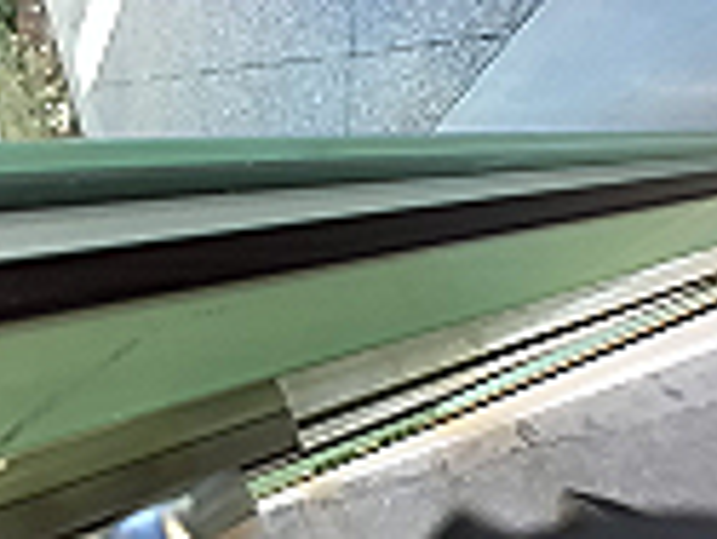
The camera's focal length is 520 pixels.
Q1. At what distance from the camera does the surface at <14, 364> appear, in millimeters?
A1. 154 mm

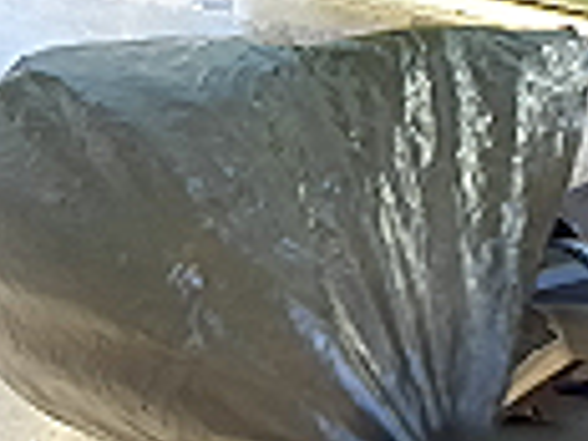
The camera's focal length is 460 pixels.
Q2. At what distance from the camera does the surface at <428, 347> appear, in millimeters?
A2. 120 mm

